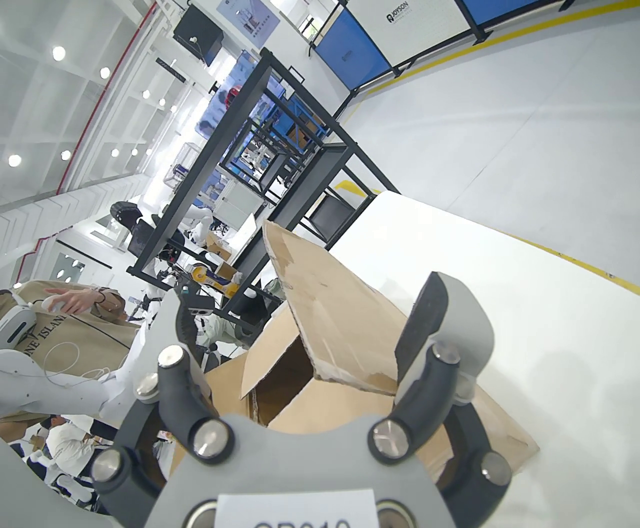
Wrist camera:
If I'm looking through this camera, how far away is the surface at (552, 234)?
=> about 86.2 cm
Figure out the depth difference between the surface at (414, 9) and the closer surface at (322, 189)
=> about 132.9 cm
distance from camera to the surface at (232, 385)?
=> about 38.7 cm
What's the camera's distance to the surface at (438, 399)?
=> about 6.1 cm
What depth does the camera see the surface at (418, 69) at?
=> about 270.2 cm
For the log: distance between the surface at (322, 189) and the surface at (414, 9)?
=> about 281.8 cm
